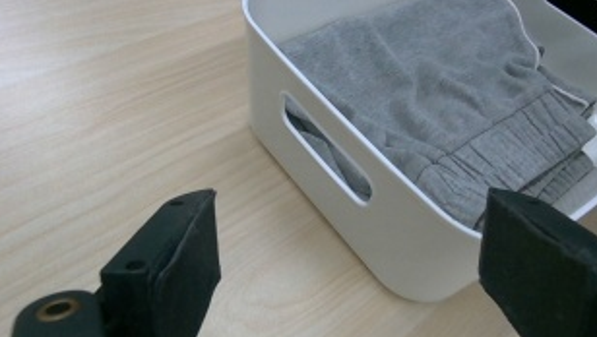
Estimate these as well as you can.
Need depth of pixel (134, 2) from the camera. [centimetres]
Around 37.0 centimeters.

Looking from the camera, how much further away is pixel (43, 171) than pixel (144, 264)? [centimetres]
Around 19.4 centimeters.

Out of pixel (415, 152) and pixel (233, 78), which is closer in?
Pixel (415, 152).

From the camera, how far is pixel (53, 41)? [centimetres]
Around 33.0 centimeters.

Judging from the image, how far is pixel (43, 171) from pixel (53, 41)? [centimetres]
Around 12.4 centimeters.

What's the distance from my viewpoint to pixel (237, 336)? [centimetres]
Around 21.6 centimeters.

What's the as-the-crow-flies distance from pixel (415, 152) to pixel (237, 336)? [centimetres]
Around 14.9 centimeters.

